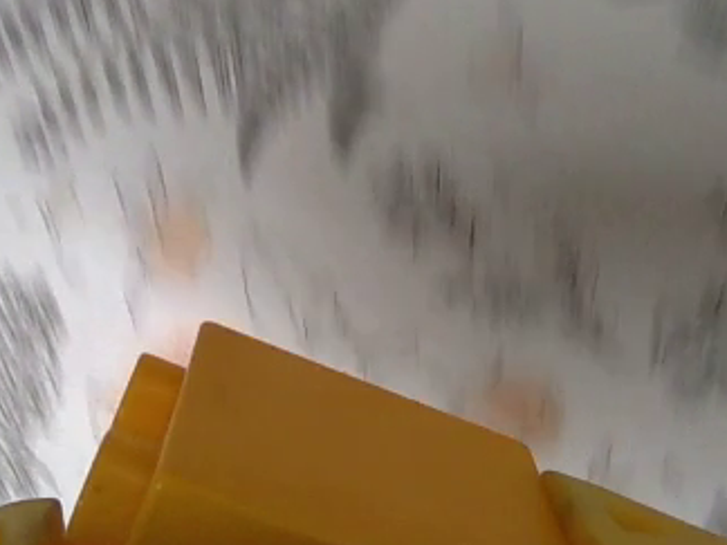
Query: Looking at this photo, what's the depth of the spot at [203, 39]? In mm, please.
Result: 168 mm
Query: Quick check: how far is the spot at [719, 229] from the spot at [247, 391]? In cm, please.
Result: 11.8 cm
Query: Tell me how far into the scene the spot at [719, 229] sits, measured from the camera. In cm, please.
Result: 17.0 cm
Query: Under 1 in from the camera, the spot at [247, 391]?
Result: no
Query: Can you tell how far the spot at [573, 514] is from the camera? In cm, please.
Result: 8.3 cm
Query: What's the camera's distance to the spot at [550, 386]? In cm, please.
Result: 17.3 cm
